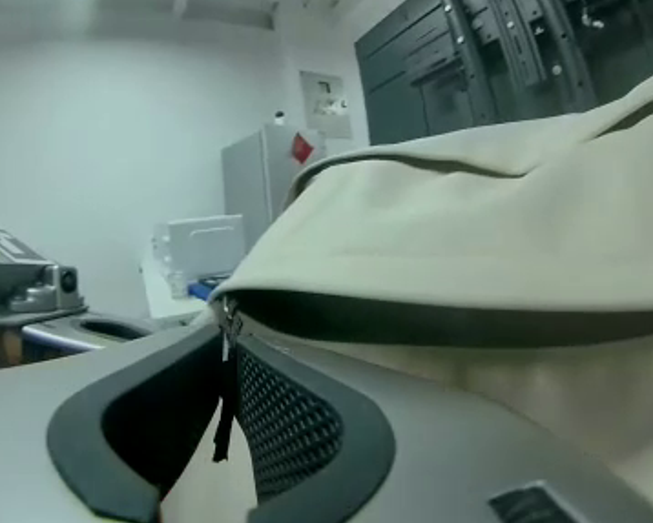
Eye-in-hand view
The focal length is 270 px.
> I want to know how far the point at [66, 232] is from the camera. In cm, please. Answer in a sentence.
The point at [66, 232] is at a depth of 131.4 centimeters.
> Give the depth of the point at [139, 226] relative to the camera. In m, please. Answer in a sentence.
In this image, the depth of the point at [139, 226] is roughly 1.606 meters.
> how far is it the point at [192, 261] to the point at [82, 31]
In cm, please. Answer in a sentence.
The point at [192, 261] and the point at [82, 31] sit about 211.5 centimeters from each other.
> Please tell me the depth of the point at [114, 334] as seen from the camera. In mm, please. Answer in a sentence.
Relative to the camera, the point at [114, 334] sits at a depth of 164 millimeters.
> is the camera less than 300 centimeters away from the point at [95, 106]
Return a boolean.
true
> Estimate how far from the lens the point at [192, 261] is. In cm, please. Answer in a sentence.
The point at [192, 261] sits 94.8 centimeters from the camera.
